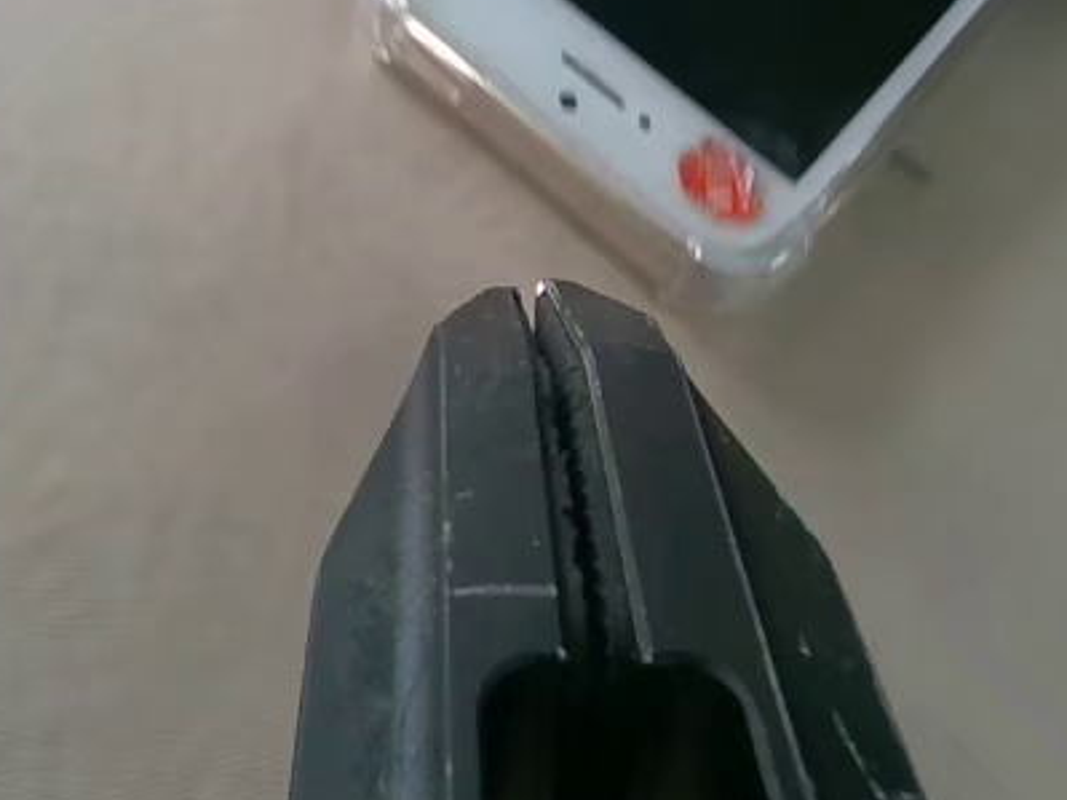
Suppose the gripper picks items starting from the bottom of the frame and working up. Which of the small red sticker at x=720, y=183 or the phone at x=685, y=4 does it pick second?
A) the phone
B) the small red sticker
A
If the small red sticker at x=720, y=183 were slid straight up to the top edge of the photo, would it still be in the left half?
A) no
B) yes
A
